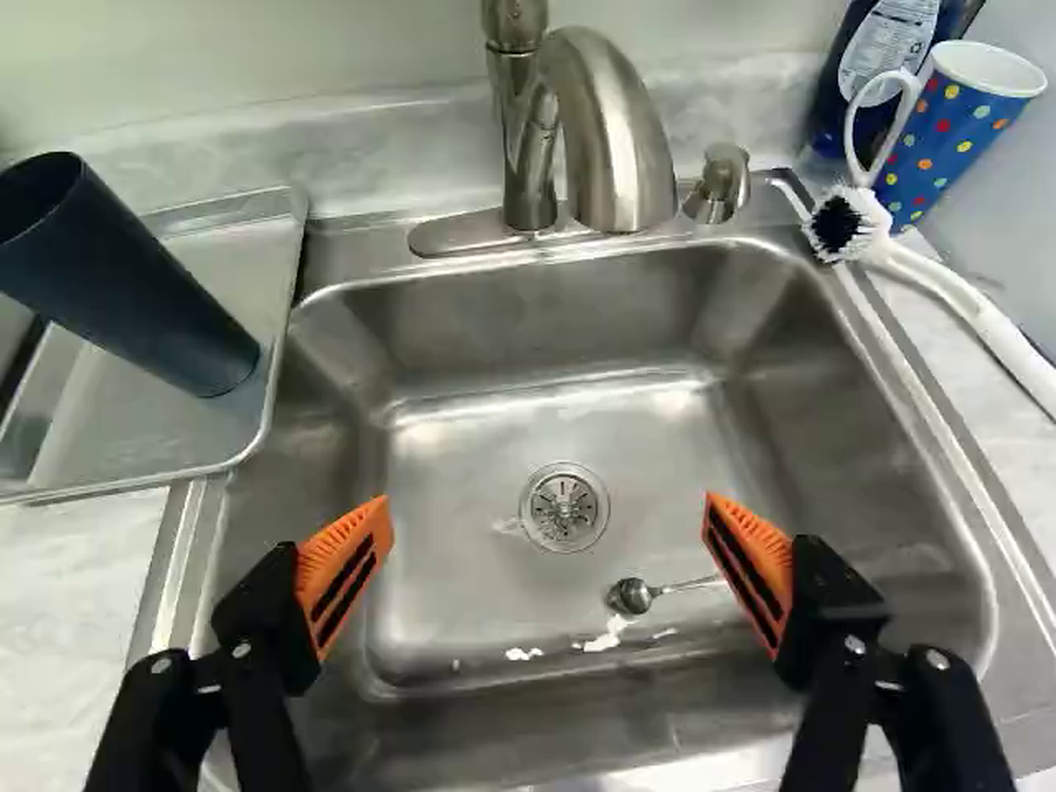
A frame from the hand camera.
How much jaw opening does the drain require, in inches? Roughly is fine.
4 inches.
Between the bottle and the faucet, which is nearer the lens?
The faucet.
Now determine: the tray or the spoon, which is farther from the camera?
The spoon.
